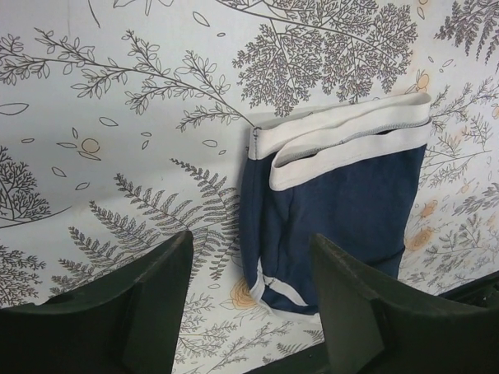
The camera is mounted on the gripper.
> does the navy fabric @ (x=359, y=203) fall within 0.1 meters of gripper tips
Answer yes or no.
no
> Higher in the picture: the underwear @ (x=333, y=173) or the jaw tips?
the underwear @ (x=333, y=173)
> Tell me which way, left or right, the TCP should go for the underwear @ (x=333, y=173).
right
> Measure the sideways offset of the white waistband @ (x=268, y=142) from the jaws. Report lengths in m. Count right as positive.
+0.009
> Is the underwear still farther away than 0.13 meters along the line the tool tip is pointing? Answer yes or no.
no
